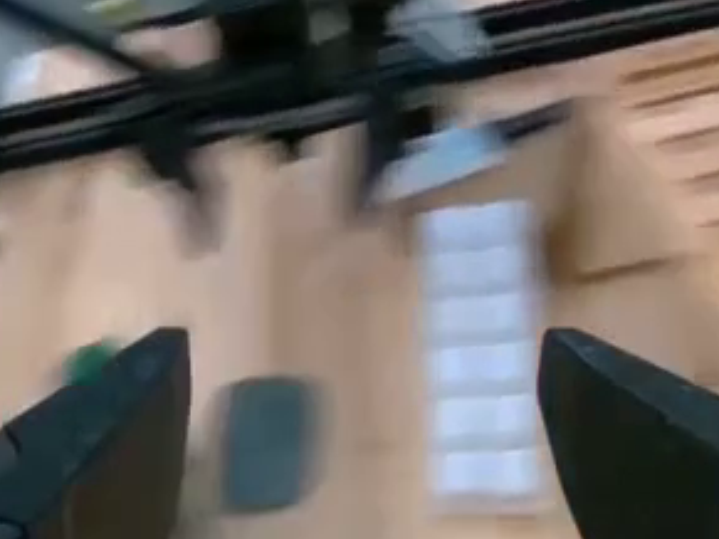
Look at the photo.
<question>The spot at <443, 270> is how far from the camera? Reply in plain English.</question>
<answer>Close to 492 mm.</answer>
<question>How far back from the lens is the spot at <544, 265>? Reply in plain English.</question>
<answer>Roughly 539 mm from the viewpoint.</answer>
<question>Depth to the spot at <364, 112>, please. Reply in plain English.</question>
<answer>Approximately 392 mm.</answer>
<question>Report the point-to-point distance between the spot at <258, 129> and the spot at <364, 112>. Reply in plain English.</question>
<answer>Looks like 64 mm.</answer>
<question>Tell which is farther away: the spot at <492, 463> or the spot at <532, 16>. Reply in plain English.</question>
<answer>It would be the spot at <532, 16>.</answer>
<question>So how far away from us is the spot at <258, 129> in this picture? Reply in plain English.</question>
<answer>About 423 mm.</answer>
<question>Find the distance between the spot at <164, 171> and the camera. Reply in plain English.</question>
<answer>407 mm, roughly.</answer>
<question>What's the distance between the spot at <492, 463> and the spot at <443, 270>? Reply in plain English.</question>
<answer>I get 118 mm.</answer>
